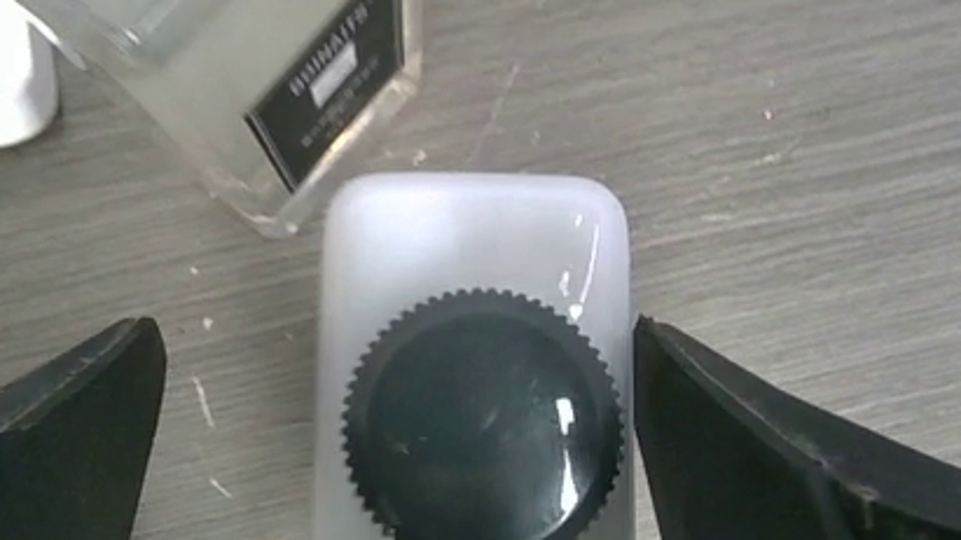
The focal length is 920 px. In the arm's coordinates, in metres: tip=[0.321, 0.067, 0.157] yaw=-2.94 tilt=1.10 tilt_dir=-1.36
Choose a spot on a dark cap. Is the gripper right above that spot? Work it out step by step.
Dark cap: pixel (482, 433)
Where the gripper would land: (392, 342)
Offset right in the image ≈ 0.012 m
Offset up in the image ≈ -0.015 m
Image right, in the arm's axes = (cos(yaw), sin(yaw)) = (cos(-2.94), sin(-2.94)) = (-0.980, -0.200)
Image up, in the arm's axes = (-sin(yaw), cos(yaw)) = (0.200, -0.980)
Move = offset right * image right + offset up * image up = 0.012 * (-0.980, -0.200) + (-0.015) * (0.200, -0.980) = (-0.015, 0.012) m
New position = tip + move = (0.321, 0.067) + (-0.015, 0.012) = (0.306, 0.079) m
Length of the move = sqrt((-0.015)^2 + 0.012^2) = 0.019 m
Lined up (within 0.02 m)? 0.019 < 0.02, so yes
